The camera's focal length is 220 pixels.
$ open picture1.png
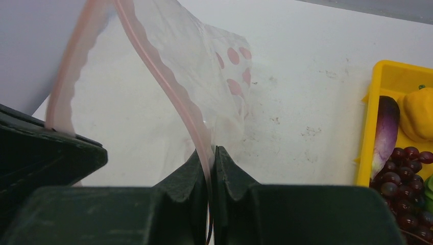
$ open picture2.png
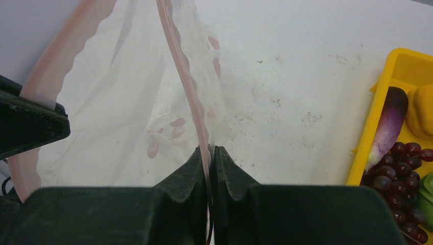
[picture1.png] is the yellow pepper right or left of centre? Right.
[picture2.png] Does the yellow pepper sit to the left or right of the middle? Right.
